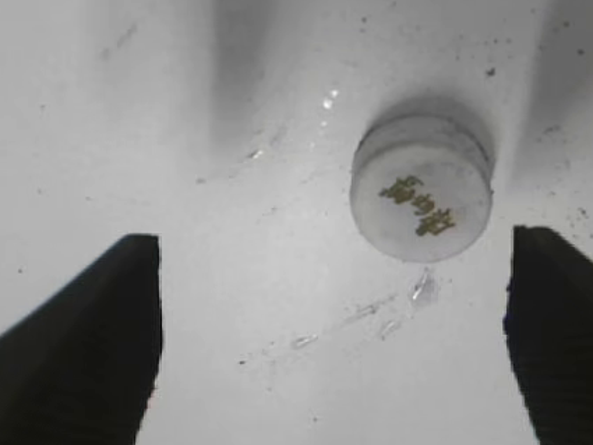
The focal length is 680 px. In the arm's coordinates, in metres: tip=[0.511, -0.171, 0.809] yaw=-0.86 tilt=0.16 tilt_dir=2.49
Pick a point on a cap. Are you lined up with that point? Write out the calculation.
Cap: pixel (423, 189)
Spot straight below the gripper: (351, 216)
Gap right in the image: about 0.014 m
Gap up in the image: about 0.007 m
Image right, in the arm's axes = (cos(yaw), sin(yaw)) = (cos(-0.86), sin(-0.86)) = (0.652, -0.758)
Image up, in the arm's axes = (-sin(yaw), cos(yaw)) = (0.758, 0.652)
Move = gap right * image right + gap up * image up = 0.014 * (0.652, -0.758) + 0.007 * (0.758, 0.652) = (0.014, -0.006) m
Target = tip + move = (0.511, -0.171) + (0.014, -0.006) = (0.525, -0.177) m
Distance to move = sqrt(0.014^2 + (-0.006)^2) = 0.015 m
Lined up (within 0.02 m)? 0.015 < 0.02, so yes
